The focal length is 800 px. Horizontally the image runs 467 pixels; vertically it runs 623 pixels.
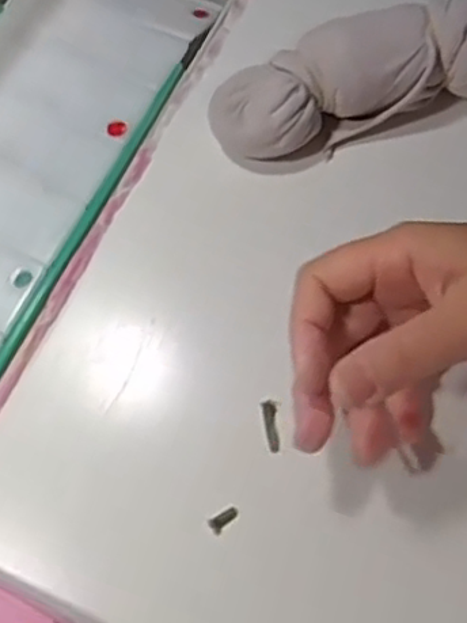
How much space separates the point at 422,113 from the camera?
1.332 feet

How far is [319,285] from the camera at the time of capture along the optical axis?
315 mm

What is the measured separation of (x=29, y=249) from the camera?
15.56 inches

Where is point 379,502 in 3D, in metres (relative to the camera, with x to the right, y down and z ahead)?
(0.061, 0.077, 0.347)

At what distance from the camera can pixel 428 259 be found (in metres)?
0.300

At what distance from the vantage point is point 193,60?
0.435m

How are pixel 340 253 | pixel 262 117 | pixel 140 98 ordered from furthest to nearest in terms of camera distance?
pixel 140 98
pixel 262 117
pixel 340 253

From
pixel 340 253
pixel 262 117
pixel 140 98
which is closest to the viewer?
pixel 340 253

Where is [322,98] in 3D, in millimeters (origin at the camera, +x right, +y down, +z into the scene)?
(44, -107, 387)

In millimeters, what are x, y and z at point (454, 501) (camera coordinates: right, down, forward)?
(92, 76, 346)

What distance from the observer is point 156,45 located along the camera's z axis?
1.430ft

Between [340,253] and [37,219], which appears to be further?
[37,219]

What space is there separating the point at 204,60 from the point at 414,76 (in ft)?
0.410

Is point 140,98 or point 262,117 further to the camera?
point 140,98

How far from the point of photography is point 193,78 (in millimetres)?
436

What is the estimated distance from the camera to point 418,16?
1.251 feet

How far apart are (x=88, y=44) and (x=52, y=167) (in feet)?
0.268

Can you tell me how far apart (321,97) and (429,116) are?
0.065 meters

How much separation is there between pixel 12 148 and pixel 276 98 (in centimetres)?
14.2

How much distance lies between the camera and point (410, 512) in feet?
1.135

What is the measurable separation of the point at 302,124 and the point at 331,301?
0.115 metres

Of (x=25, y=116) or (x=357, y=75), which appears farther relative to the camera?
(x=25, y=116)
